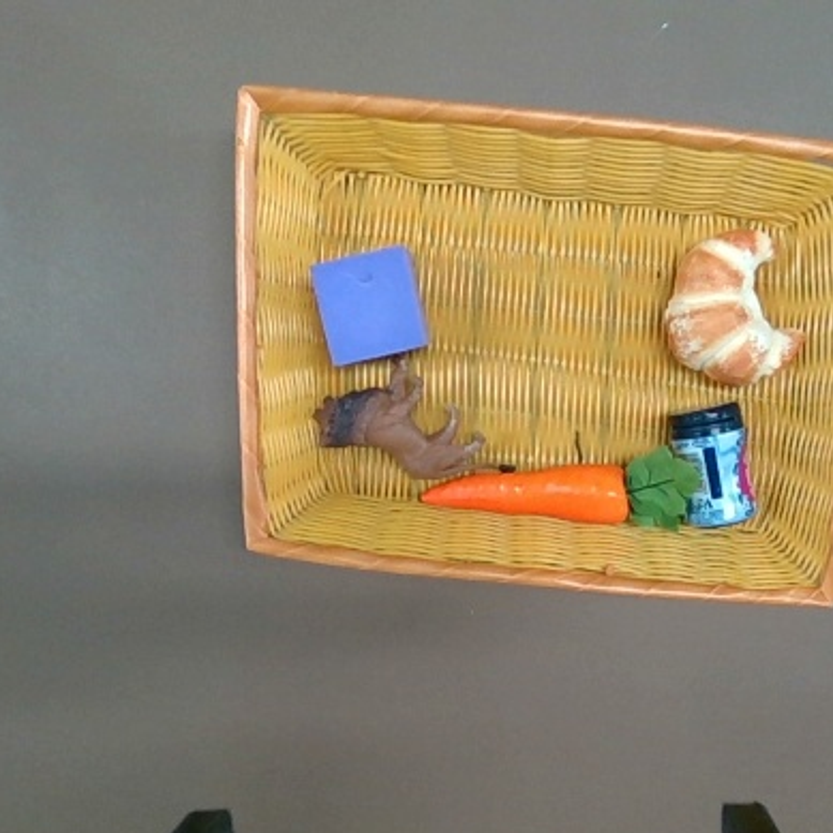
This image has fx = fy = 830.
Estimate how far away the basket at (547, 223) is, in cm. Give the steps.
Real size ~ 28.6 cm
Edges: (526, 584), (568, 115)
Apparent size = sqrt((568 - 526)**2 + (584 - 115)**2) = 471 px
Depth = focal length * real size / apparent size = 830 * 28.6 / 471 = 50.4 cm
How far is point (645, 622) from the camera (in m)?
0.608
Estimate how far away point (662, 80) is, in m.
0.543
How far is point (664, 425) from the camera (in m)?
0.579
